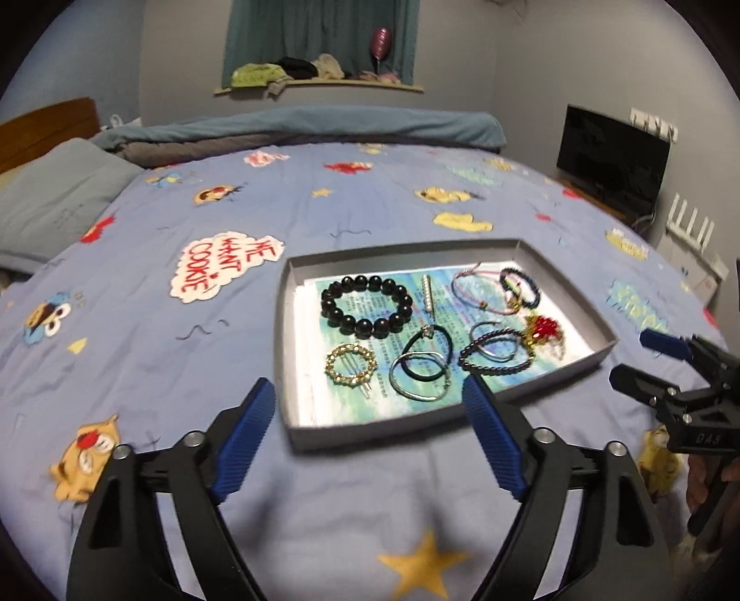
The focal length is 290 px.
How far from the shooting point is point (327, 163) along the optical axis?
0.706 meters

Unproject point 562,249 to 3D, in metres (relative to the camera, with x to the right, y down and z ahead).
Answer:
(0.324, -0.093, 0.394)

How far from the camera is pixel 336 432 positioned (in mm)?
152

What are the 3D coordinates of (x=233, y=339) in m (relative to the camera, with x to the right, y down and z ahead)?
(-0.123, 0.031, 0.237)

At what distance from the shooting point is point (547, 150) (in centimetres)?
145.1

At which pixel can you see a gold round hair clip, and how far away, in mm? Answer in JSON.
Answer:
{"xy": [350, 366], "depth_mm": 220}

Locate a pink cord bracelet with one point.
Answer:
[476,289]

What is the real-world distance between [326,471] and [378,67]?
2.973 m

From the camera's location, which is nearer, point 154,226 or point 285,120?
point 154,226

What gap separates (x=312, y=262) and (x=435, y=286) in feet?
0.441

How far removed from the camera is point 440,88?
1.800 meters

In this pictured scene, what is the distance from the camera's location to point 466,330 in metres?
0.255

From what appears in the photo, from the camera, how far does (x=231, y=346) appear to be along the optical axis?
23.0cm

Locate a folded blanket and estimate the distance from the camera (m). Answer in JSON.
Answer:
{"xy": [324, 124], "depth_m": 0.928}

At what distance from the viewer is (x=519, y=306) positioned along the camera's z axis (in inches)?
10.86

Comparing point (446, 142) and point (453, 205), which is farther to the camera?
point (446, 142)

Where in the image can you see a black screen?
(610,156)

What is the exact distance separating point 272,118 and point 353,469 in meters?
1.129

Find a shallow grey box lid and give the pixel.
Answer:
[287,360]

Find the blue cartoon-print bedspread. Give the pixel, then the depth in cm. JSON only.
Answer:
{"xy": [186, 334], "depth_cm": 23.4}

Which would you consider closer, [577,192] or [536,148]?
[577,192]

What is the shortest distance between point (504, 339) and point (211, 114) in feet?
7.663

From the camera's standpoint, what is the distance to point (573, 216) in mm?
543
